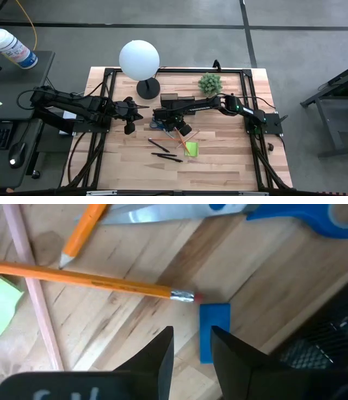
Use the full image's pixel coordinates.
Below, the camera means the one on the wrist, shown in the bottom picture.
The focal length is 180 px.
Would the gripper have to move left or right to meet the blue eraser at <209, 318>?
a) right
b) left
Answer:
a
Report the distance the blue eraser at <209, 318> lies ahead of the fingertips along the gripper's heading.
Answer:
0.7 centimetres
